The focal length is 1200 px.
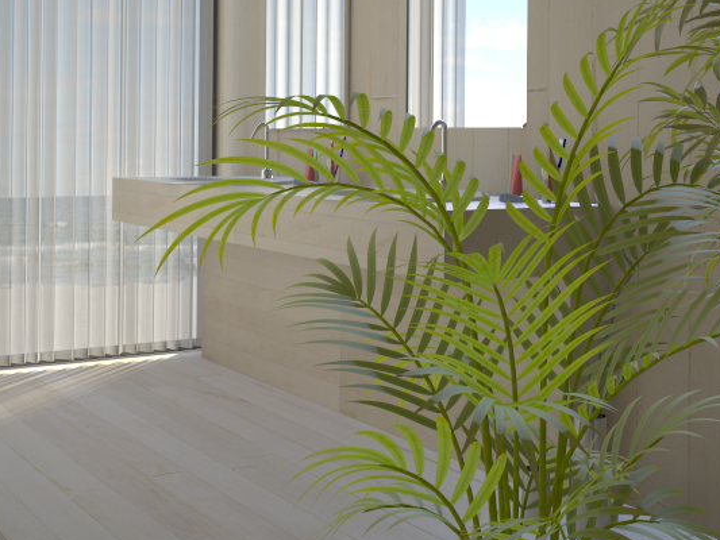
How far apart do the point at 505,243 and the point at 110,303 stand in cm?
255

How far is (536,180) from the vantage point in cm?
148

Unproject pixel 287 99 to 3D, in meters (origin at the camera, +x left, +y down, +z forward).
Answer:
(0.08, -0.19, 1.35)

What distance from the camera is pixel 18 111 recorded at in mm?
4821

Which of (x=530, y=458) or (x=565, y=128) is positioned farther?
(x=565, y=128)

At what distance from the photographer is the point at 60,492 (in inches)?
130

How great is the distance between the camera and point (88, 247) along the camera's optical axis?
4986 mm

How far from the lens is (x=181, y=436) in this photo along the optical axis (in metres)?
3.89

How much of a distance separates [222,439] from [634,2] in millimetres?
1863

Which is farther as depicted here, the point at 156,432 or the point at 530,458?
the point at 156,432

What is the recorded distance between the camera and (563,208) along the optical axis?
1576mm

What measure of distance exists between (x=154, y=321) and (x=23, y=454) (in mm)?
1574

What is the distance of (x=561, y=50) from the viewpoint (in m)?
3.27

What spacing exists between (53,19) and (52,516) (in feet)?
7.88

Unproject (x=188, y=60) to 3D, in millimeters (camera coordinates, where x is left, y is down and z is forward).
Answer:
(741, -907, 5141)

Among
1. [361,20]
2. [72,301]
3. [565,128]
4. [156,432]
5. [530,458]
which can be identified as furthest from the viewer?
[72,301]

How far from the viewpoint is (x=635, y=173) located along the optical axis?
66.6 inches

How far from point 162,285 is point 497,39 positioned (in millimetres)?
2204

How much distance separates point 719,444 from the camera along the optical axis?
2870 mm

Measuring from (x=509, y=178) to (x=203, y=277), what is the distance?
7.00ft

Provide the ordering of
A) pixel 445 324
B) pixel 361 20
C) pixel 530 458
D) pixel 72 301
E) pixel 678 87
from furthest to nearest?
1. pixel 72 301
2. pixel 361 20
3. pixel 445 324
4. pixel 678 87
5. pixel 530 458

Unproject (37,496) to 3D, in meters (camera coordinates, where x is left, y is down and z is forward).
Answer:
(0.84, 0.58, 3.28)

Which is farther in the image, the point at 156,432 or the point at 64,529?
the point at 156,432
